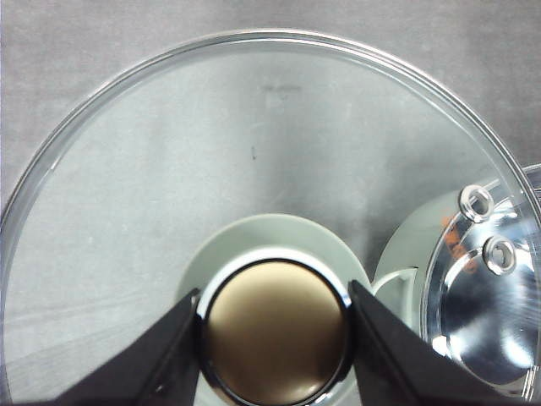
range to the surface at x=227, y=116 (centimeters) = 43
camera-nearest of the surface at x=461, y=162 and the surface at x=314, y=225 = surface at x=314, y=225
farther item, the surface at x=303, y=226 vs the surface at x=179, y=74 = surface at x=179, y=74
